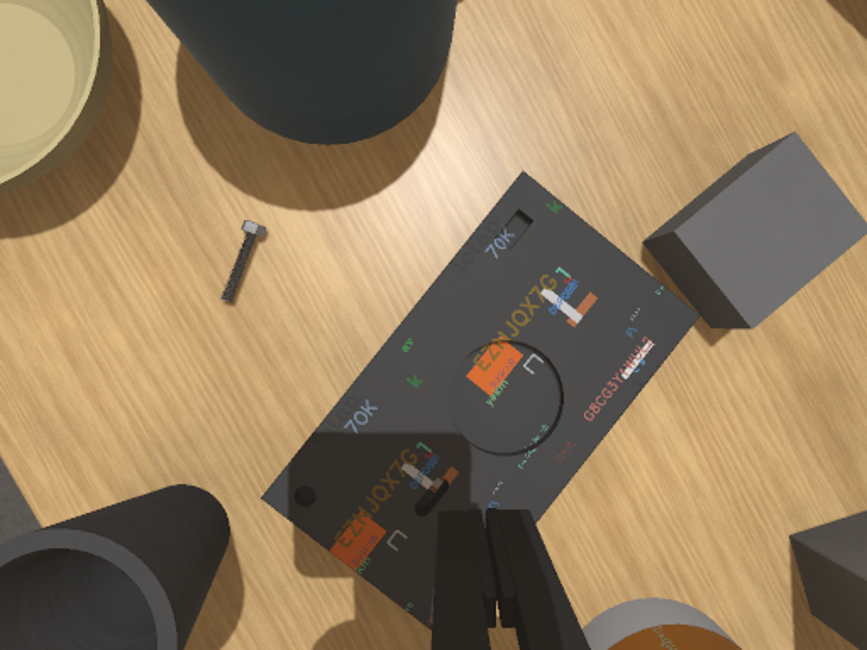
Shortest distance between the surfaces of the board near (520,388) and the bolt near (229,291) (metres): 0.043
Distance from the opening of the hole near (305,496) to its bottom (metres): 0.006
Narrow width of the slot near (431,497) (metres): 0.005
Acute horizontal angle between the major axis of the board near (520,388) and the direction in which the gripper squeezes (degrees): 50
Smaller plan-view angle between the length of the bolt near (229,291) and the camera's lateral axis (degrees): 69
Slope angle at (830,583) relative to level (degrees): 90
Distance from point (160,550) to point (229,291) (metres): 0.073
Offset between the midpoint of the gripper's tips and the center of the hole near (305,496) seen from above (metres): 0.047
